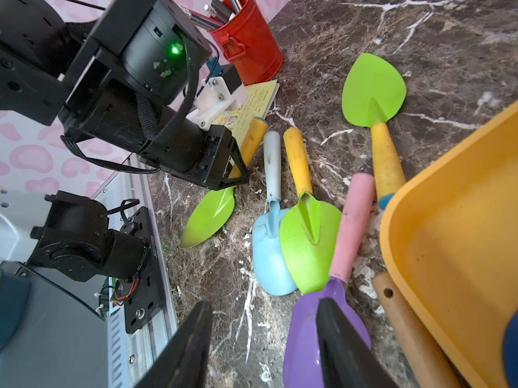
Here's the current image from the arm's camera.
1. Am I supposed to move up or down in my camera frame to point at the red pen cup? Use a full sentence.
Per the wrist feed, pointing the jaws at the red pen cup needs a move up.
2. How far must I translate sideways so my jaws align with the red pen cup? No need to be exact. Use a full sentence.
Compared with the fingertips, the red pen cup sits off to the side by 3 cm left.
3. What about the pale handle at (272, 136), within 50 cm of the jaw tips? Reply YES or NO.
YES
